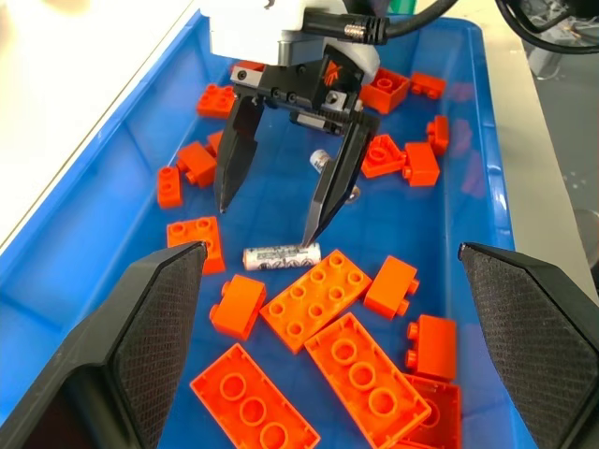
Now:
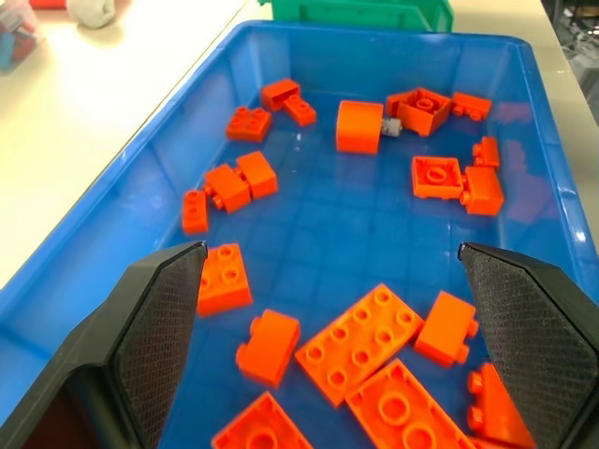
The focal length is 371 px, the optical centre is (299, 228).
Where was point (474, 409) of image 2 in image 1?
[410, 351]
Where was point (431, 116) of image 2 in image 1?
[390, 95]
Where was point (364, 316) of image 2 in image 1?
[320, 277]
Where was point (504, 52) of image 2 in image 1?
[457, 35]
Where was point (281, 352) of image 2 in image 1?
[249, 310]
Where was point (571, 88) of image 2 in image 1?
[521, 68]
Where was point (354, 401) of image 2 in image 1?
[311, 347]
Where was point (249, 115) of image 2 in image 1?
[219, 93]
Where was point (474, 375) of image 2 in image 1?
[411, 325]
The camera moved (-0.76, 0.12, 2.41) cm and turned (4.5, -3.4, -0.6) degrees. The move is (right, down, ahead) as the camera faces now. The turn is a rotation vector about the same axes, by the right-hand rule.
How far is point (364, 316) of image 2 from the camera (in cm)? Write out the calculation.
Match in image 1: (320, 277)
Lens distortion: small
Without the rotation = (320, 277) rotated by (-4.5, 3.4, 0.6) degrees = (342, 308)
Parallax in x = 342 - 364 = -22 px
Pixels from centre = 342 - 299 = 43 px
Depth = (focal length × move right - pixels from centre × move ahead) / parallax = (371 × (-0.76) - 43 × 2.41) / (-22) = (-281.96 - 103.63) / (-22) = -385.59 / (-22) = 17.5 cm
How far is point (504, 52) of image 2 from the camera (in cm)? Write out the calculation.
Match in image 1: (457, 35)
Lens distortion: small
Without the rotation = (457, 35) rotated by (-4.5, 3.4, 0.6) degrees = (479, 68)
Parallax in x = 479 - 504 = -25 px
Pixels from centre = 479 - 299 = 180 px
Depth = (focal length × move right - pixels from centre × move ahead) / parallax = (371 × (-0.76) - 180 × 2.41) / (-25) = (-281.96 - 433.8) / (-25) = -715.76 / (-25) = 28.6 cm
